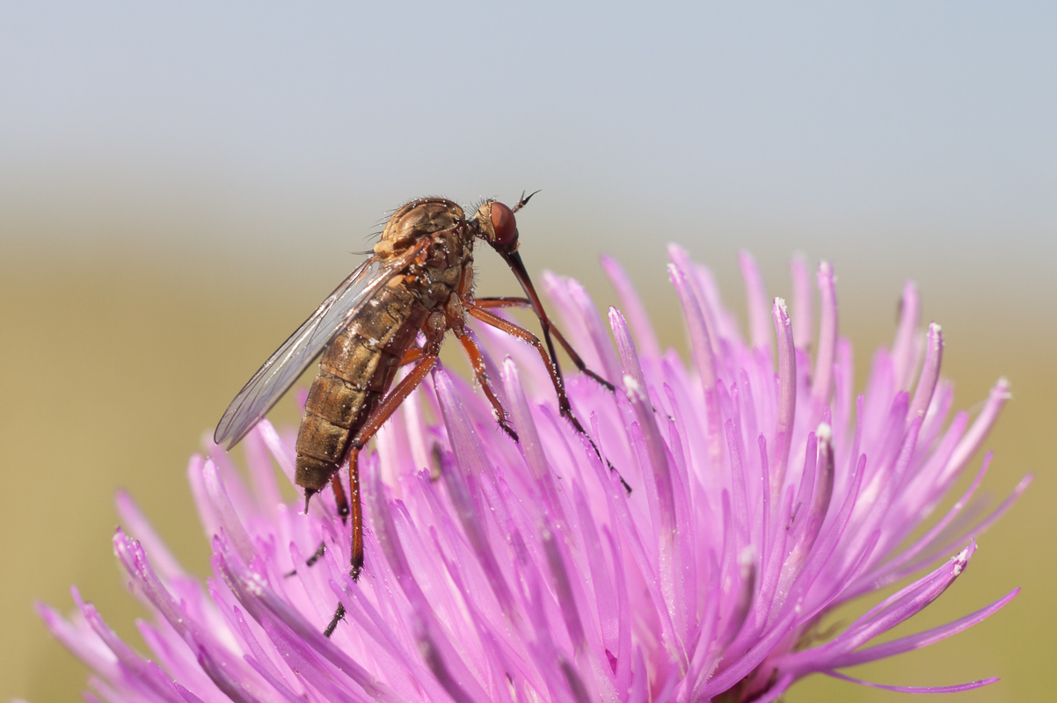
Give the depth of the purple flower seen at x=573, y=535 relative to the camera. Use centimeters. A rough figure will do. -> 4
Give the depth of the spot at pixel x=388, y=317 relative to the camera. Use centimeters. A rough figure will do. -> 5
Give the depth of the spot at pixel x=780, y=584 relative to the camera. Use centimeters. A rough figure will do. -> 4
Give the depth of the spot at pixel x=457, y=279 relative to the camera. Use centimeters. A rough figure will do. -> 6
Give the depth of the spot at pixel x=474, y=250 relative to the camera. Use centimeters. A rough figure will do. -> 6
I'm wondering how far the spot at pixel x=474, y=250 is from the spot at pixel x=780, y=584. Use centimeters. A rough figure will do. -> 2
